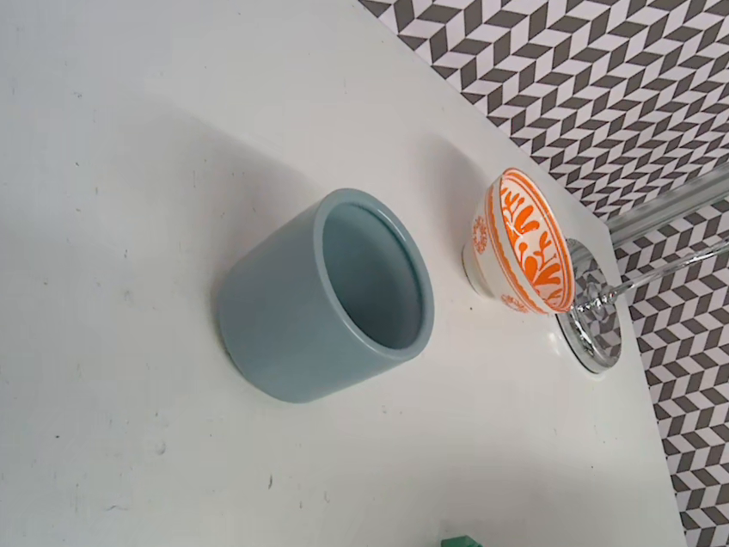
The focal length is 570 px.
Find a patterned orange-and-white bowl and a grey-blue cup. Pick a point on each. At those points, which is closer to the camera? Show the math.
Patterned orange-and-white bowl: at (511, 262), depth ≈ 42.9 cm
Grey-blue cup: at (327, 298), depth ≈ 23.1 cm
Depths: 23.1 < 42.9
Answer: grey-blue cup
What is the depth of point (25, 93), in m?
0.236
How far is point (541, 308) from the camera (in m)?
0.458
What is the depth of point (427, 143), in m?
0.512
